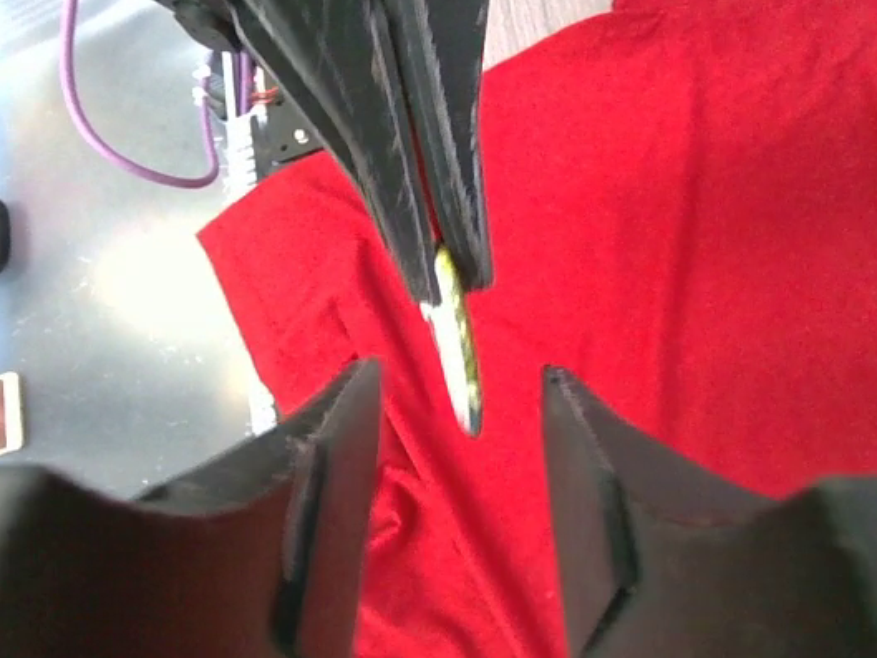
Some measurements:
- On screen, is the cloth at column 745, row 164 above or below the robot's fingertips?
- above
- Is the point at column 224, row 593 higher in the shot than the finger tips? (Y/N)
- N
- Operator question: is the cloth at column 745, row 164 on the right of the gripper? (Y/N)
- Y
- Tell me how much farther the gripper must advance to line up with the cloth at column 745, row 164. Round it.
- 9 in
